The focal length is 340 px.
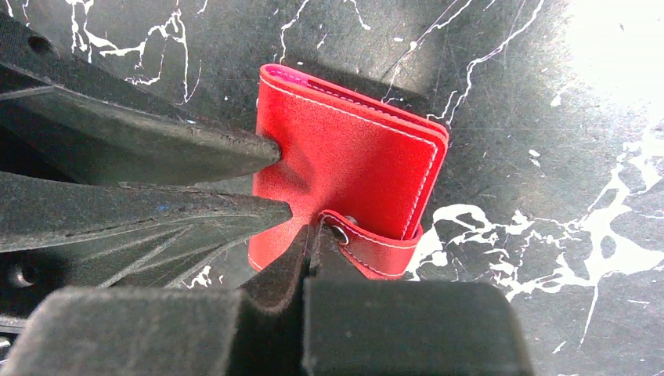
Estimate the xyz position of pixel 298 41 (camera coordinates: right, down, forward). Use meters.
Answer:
(-0.013, -0.058, 0.129)

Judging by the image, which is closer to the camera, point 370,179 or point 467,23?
point 467,23

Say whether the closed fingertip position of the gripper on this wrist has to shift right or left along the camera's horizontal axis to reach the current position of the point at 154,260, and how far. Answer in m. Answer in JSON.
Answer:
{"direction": "left", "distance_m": 0.055}

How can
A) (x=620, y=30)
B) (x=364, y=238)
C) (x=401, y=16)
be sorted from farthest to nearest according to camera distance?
1. (x=364, y=238)
2. (x=401, y=16)
3. (x=620, y=30)

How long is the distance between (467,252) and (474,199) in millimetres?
26

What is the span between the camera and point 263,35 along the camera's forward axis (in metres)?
0.134

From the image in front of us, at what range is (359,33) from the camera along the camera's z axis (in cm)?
11.9

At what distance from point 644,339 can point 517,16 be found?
0.128 meters

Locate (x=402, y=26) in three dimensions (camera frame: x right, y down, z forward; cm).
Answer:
(2.3, -5.5, 11.2)

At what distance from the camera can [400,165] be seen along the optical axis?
11.6 cm

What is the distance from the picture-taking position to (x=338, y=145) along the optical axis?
12.6cm

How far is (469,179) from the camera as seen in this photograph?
0.127 metres

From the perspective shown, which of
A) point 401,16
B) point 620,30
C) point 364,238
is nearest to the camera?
point 620,30

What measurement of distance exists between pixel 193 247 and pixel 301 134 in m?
0.058

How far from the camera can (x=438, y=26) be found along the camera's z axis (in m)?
0.107

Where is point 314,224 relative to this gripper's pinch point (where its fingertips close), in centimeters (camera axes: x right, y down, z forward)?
(0.0, -0.3, -0.3)

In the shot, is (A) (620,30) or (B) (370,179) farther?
(B) (370,179)

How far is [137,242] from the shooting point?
0.105 metres

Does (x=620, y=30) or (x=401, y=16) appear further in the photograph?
(x=401, y=16)

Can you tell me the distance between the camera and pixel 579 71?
3.84 inches

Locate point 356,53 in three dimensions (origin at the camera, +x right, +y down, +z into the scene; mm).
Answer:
(9, -50, 122)

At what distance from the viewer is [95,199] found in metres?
0.084

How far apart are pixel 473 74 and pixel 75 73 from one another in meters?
0.121

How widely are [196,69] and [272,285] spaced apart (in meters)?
0.121

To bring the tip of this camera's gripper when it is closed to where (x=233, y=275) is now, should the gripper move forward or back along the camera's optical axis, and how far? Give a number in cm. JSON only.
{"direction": "forward", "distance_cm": 7.6}

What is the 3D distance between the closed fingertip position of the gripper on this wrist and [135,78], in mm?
126

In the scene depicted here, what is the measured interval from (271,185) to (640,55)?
0.131 m
